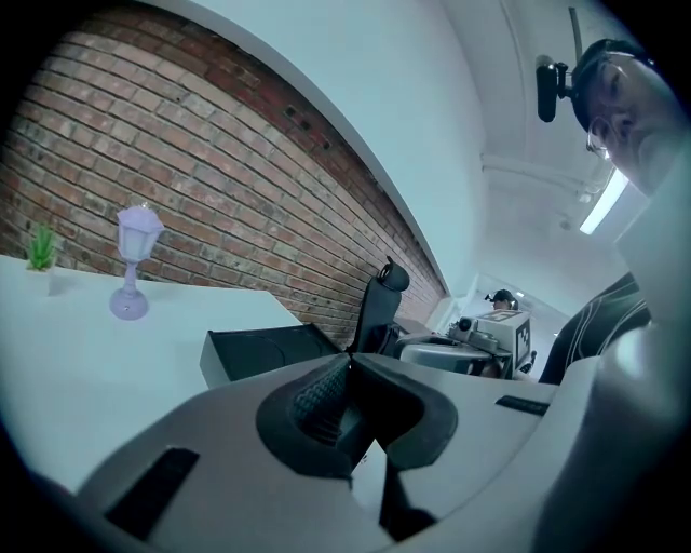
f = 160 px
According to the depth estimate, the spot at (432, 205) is ninety-five centimetres from the camera.
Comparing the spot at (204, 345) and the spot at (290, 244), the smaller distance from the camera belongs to the spot at (204, 345).
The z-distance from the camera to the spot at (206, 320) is twenty-seven centimetres.
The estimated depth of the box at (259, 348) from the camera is twenty-two centimetres.
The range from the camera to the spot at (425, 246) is one hundred eighteen centimetres.
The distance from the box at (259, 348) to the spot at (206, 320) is seventeen centimetres.
